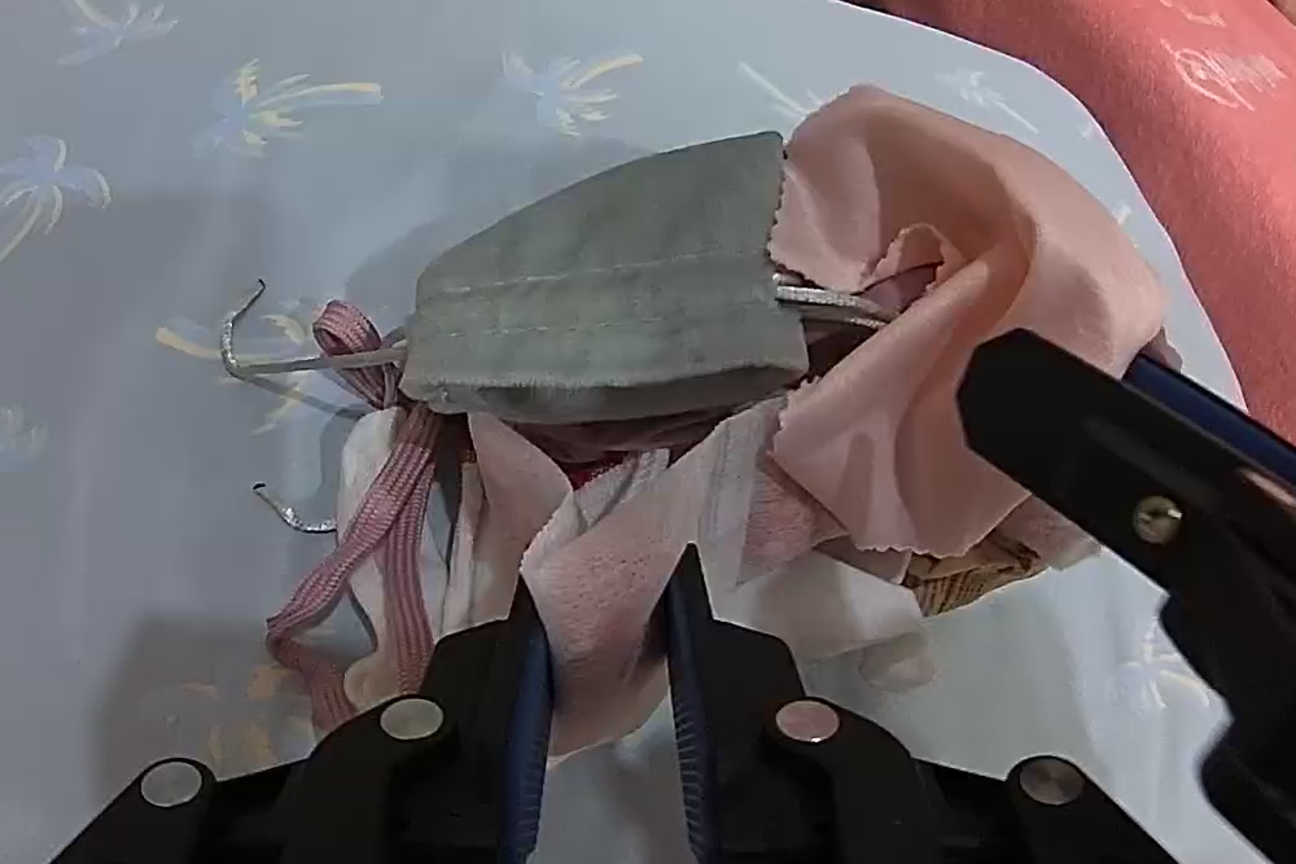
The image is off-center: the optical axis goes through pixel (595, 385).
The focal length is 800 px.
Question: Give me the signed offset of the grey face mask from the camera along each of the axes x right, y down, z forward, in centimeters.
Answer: [0.1, -1.3, 14.0]

